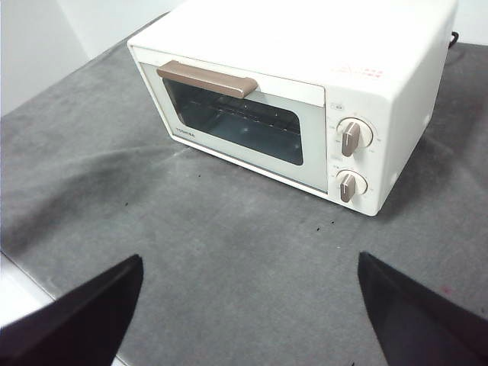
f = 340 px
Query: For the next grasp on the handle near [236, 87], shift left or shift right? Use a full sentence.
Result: To line up with the handle, the gripper must shift left.
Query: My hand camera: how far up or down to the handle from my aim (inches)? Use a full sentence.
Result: Relative to where the jaws point in the wrist view, the handle is 1.3 inches up.
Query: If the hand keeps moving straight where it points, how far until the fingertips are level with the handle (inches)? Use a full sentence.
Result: In the pointing direction, the distance still to close between the jaws and the handle is 11.2 inches.
